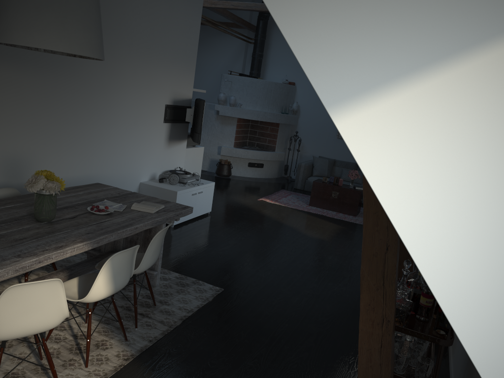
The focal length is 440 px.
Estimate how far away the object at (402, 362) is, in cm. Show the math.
Endpoints: (400, 350), (398, 374)
True size ≈ 14.4 cm
Size in the image = sqrt((400 - 398)^2 + (374 - 350)^2) = 24 px
Distance from the camera = focal length * true size / size in the image = 440 * 14.4 / 24 = 264.0 cm
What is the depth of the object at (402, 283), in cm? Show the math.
Endpoints: (406, 259), (403, 298)
True size ≈ 25.0 cm
Size in the image = sqrt((406 - 403)^2 + (298 - 259)^2) = 39 px
Distance from the camera = focal length * true size / size in the image = 440 * 25.0 / 39 = 282.1 cm
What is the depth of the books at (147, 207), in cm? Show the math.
Endpoints: (133, 204), (161, 209)
True size ≈ 25.1 cm
Size in the image = sqrt((161 - 133)^2 + (209 - 204)^2) = 28 px
Distance from the camera = focal length * true size / size in the image = 440 * 25.1 / 28 = 394.4 cm
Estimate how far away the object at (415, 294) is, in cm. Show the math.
Endpoints: (418, 270), (411, 311)
True size ≈ 25.2 cm
Size in the image = sqrt((418 - 411)^2 + (311 - 270)^2) = 42 px
Distance from the camera = focal length * true size / size in the image = 440 * 25.2 / 42 = 264.0 cm
